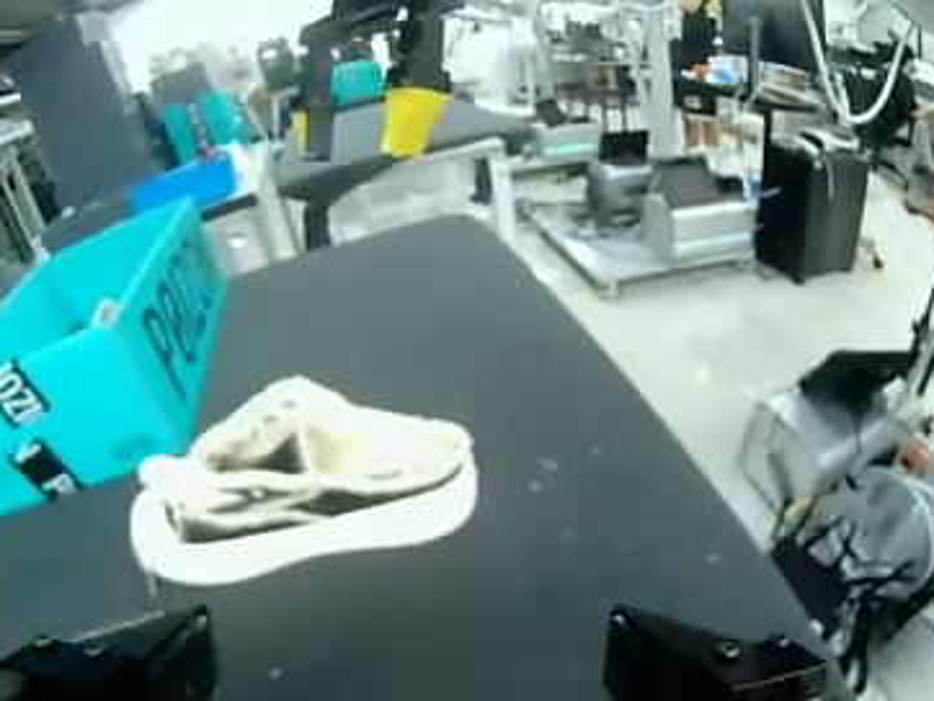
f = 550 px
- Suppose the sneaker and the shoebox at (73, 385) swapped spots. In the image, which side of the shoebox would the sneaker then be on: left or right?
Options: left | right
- left
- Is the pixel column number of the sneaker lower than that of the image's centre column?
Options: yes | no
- yes
